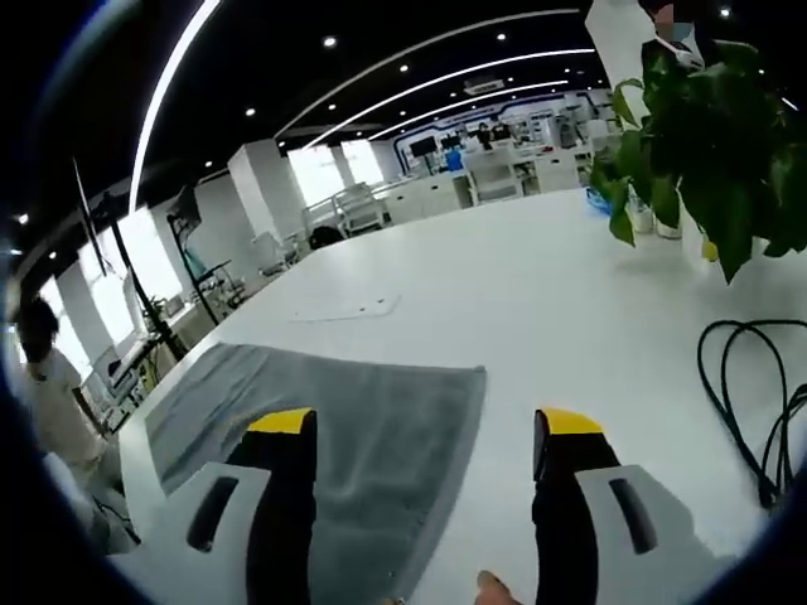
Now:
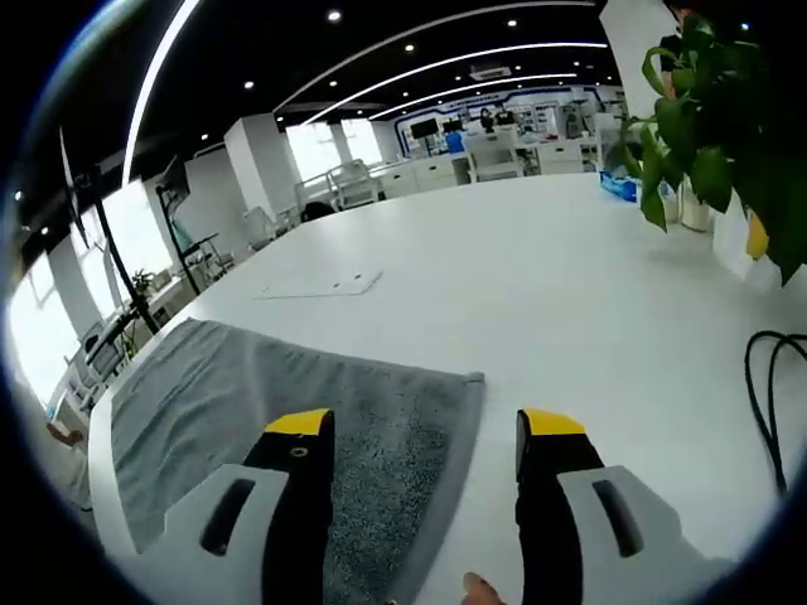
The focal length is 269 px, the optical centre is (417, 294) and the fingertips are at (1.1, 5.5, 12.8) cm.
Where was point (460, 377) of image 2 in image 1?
[465, 370]
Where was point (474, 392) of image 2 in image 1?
[477, 384]
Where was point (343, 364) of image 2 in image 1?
[371, 370]
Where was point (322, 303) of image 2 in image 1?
[351, 324]
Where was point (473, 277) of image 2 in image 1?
[475, 297]
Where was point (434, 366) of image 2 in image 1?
[444, 366]
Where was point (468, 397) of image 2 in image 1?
[471, 386]
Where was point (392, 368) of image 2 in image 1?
[409, 369]
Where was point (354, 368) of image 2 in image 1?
[378, 372]
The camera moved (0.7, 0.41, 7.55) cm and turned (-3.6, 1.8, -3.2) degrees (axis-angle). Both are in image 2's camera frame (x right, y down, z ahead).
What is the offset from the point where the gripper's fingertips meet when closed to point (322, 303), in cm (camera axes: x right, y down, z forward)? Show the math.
Match in image 1: (351, 324)
Lens distortion: too large to triangulate
Depth by eye: about 34.0 cm
Right of the camera: about -12.6 cm
Down from the camera: about 1.2 cm
From the fingertips = (right, down, depth) - fingertips = (-12.6, 1.2, 34.0) - (1.1, 5.5, 12.8) = (-13.7, -4.3, 21.2) cm
Between the fingers? no
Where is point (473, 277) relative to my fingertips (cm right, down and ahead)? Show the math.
Match in image 1: (475, 297)
Lens distortion: small
With the camera's turn undone = (475, 297) rotated by (3.6, -1.8, 3.2) degrees = (466, 283)
Shift in x = 466 - 473 = -7 px, too small to triangulate
Depth by eye: about 29.0 cm
Right of the camera: about 6.2 cm
Down from the camera: about -1.8 cm
From the fingertips = (right, down, depth) - fingertips = (6.2, -1.8, 29.0) - (1.1, 5.5, 12.8) = (5.1, -7.3, 16.2) cm
Between the fingers? no
